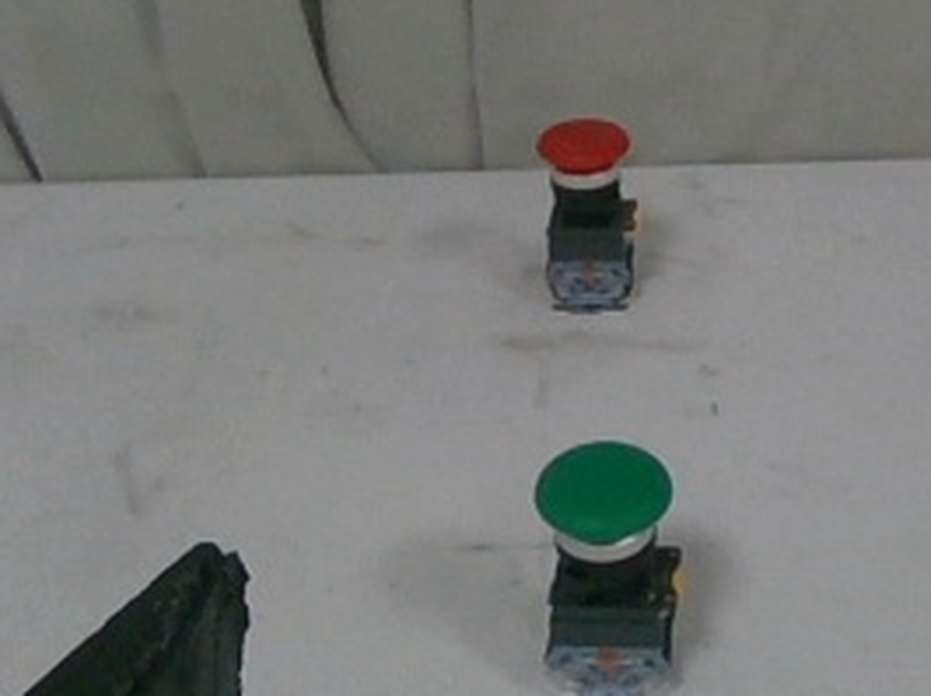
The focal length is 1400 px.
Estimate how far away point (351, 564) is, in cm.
47.3
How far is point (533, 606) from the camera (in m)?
0.454
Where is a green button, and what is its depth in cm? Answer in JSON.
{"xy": [607, 491], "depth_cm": 38.8}
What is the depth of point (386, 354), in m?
0.578
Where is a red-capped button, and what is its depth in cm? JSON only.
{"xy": [582, 148], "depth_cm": 57.1}
